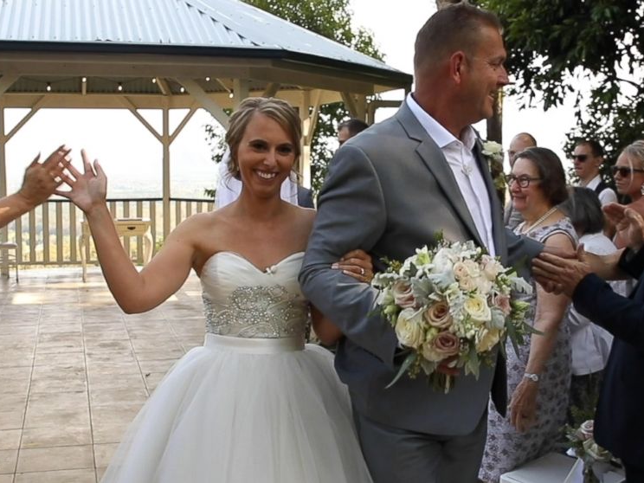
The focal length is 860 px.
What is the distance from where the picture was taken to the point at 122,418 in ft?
21.5

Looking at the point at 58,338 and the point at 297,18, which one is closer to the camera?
the point at 58,338

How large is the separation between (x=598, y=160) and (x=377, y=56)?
483 inches

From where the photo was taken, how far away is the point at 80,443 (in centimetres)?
591

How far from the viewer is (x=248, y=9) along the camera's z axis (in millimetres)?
13977

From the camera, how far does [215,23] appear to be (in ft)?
37.8

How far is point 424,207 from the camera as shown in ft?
8.52

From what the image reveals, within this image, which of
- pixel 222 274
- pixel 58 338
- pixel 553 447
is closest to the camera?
pixel 222 274

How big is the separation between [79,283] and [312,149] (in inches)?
254

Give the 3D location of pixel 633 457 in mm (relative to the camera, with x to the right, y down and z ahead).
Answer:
(993, 689, 2793)

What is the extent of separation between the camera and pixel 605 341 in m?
4.57

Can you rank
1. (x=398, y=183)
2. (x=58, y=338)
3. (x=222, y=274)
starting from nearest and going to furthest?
1. (x=398, y=183)
2. (x=222, y=274)
3. (x=58, y=338)

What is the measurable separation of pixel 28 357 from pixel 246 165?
20.4 ft

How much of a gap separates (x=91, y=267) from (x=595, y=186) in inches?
448

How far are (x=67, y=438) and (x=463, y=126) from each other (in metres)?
4.28

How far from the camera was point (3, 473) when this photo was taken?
17.4ft

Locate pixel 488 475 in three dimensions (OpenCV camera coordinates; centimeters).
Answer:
(84, 119, 441)

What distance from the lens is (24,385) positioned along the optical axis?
7475mm

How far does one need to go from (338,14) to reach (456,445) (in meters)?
17.1

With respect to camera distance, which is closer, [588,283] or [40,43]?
[588,283]

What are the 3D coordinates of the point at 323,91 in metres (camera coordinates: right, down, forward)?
(0.02, -2.38, 13.69)

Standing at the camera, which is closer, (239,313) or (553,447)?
(239,313)

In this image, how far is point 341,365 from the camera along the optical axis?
9.15 ft
